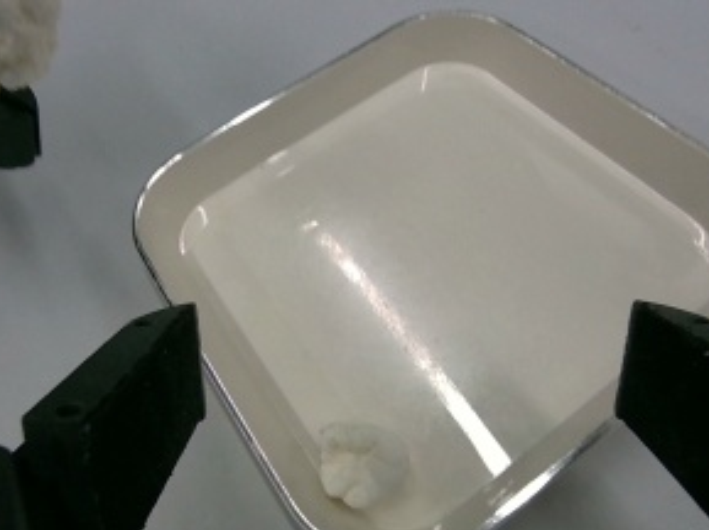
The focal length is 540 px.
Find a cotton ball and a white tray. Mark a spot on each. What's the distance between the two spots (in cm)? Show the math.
Cotton ball: pixel (364, 460), depth ~ 13.0 cm
White tray: pixel (415, 231), depth ~ 17.4 cm
Difference in the image plane ~ 6.3 cm
Depth difference = 17.4 - 13.0 = 4.4 cm
Total distance = sqrt(difference in the image plane**2 + depth difference**2) = sqrt(6.3**2 + 4.4**2) = 7.7 cm
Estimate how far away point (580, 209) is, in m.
0.168
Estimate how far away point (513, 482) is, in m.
0.123
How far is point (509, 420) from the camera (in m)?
0.139
